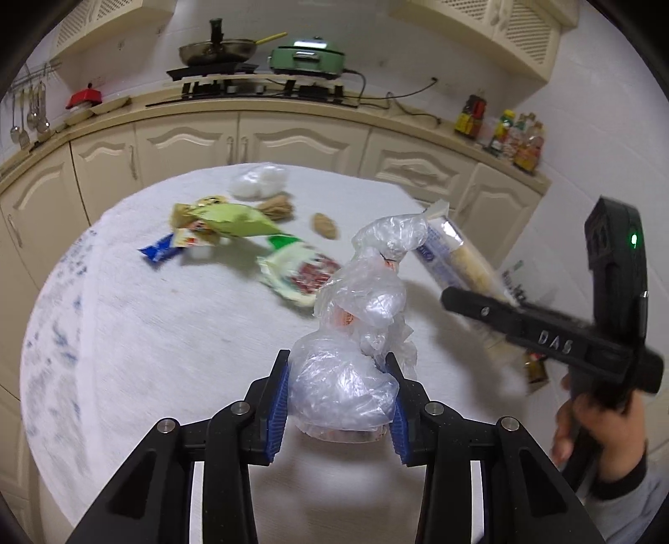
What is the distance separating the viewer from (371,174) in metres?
0.777

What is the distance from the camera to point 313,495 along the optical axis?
12.3cm

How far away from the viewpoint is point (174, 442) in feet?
0.195

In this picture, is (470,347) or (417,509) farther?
(470,347)

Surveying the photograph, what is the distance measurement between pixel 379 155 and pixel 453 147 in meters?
0.250

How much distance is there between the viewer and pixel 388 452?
15.0cm

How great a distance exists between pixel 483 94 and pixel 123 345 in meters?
1.630

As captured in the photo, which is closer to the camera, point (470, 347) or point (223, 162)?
point (470, 347)

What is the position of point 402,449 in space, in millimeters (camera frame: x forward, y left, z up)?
(72, -21, -51)

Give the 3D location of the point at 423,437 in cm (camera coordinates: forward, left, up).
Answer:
(7.1, -2.7, -4.6)

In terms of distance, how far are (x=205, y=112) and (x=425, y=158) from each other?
0.694 m

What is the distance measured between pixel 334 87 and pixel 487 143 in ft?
2.291

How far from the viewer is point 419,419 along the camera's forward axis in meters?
0.077

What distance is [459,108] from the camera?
1004 mm

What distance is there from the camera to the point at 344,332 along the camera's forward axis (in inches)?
4.86

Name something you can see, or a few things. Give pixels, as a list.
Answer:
- crumpled clear plastic bag (360, 327)

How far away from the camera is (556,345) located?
10.2cm

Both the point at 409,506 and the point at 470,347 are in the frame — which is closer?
the point at 409,506
